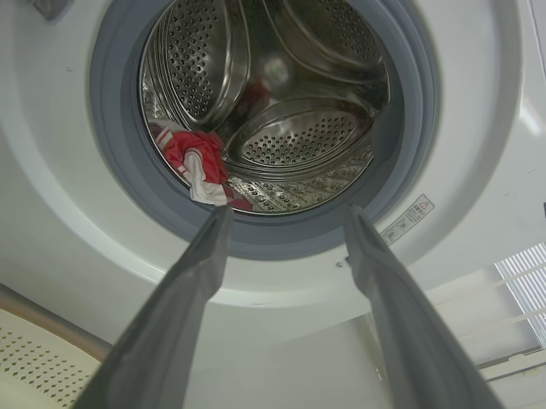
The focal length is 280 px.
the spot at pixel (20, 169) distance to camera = 303 millimeters
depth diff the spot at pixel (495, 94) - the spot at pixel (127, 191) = -95 millimeters
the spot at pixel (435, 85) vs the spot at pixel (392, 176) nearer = the spot at pixel (435, 85)
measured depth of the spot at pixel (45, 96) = 278 millimeters
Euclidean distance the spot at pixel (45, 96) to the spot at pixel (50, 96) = 6 millimeters
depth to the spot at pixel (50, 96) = 277 millimeters
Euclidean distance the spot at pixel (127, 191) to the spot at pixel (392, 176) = 303 millimeters
